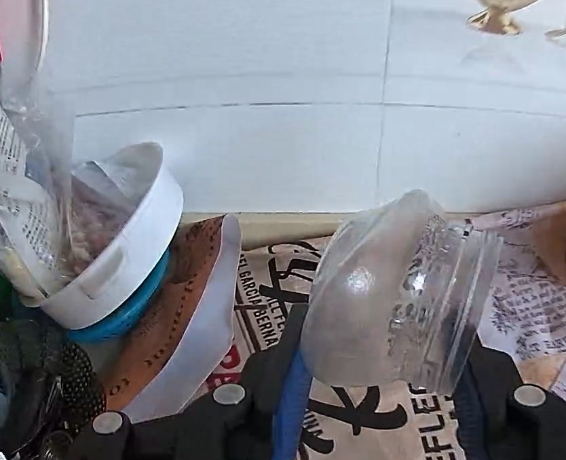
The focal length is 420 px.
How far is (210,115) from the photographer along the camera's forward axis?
15.07 inches

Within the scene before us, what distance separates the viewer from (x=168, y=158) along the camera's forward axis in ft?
1.360

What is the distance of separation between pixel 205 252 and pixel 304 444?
0.185 meters

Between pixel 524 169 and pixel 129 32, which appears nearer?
pixel 129 32

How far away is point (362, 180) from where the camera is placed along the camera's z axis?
0.414m

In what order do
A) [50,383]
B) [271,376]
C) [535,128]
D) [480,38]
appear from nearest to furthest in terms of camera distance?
[271,376] → [50,383] → [480,38] → [535,128]

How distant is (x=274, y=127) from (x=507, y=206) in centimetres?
26.9

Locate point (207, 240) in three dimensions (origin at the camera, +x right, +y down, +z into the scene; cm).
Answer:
(-7.0, 1.0, 38.1)

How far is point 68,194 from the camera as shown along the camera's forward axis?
341 mm

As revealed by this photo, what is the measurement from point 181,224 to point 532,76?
0.396 m

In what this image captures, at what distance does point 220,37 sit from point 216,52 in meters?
0.014

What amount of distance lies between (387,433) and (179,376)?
0.565ft

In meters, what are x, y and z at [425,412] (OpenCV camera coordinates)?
(0.109, 0.150, 0.302)

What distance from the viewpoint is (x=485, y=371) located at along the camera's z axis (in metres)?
0.079

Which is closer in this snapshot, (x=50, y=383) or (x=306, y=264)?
(x=50, y=383)

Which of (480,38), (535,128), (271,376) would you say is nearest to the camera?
(271,376)

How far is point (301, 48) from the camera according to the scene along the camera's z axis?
1.103 ft

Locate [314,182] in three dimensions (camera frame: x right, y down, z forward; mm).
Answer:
(32, -48, 420)

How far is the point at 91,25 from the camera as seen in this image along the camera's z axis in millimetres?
330

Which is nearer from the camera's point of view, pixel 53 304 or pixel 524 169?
pixel 53 304

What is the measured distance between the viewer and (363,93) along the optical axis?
0.357m

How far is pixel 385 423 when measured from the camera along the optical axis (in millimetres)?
300

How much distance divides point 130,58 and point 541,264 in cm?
48.6
